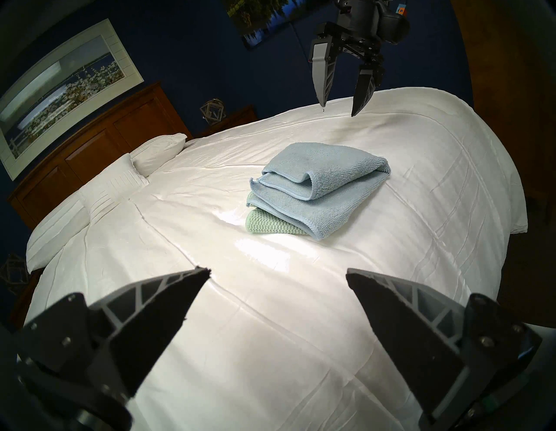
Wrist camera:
Pixel (x=366, y=260) lies at roughly 8.4 inches from the camera.
Between pixel (x=468, y=166) and pixel (x=205, y=77), the distance is 90.9 inches.
Pixel (x=205, y=77) is more remote from the camera than pixel (x=323, y=300) by 68.6 inches.
From the viewpoint of this photo, pixel (x=468, y=166) is 12.4 inches away.
Of the two, pixel (x=237, y=287) and pixel (x=154, y=147), the farther is pixel (x=154, y=147).
The range from the camera to pixel (x=447, y=128) is 13.3 inches.
